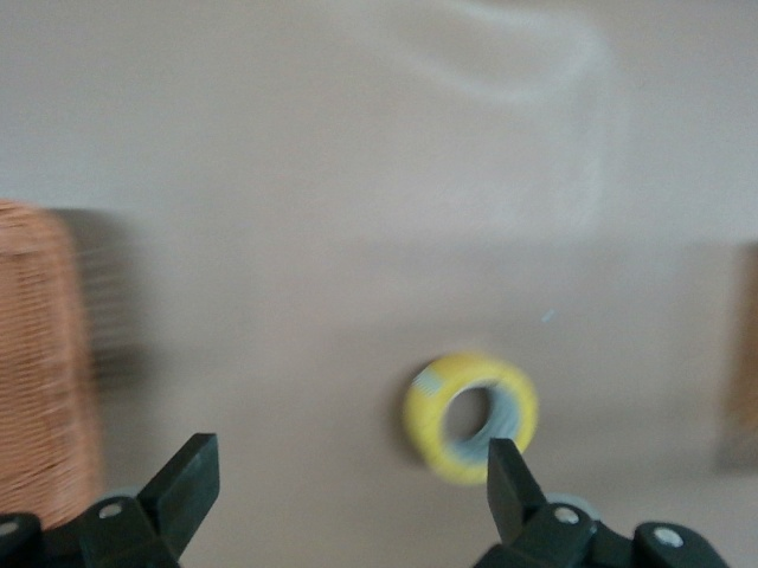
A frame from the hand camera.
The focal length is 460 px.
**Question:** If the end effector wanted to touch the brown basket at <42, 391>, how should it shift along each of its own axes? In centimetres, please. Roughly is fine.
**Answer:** 25 left, then 3 down, then 19 forward

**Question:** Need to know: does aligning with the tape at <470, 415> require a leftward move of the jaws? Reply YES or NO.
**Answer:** NO

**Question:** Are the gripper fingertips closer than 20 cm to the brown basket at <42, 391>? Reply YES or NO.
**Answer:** NO

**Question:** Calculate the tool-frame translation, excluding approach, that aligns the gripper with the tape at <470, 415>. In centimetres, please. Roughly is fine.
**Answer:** 10 right, then 9 down

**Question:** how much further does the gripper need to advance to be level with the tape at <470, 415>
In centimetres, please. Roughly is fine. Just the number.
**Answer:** 29

